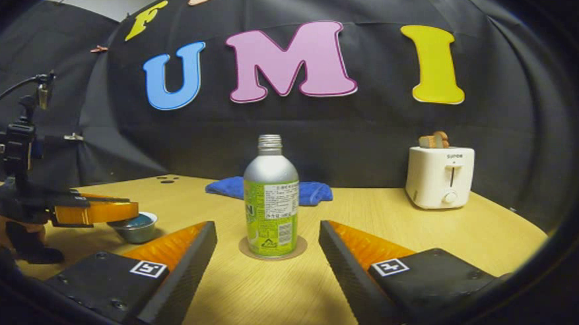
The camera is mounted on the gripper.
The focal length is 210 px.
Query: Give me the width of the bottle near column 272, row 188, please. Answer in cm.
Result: 6.4cm
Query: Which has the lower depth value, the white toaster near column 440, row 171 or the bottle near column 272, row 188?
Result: The bottle is nearer.
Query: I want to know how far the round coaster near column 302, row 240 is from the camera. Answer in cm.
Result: Roughly 28.8cm.
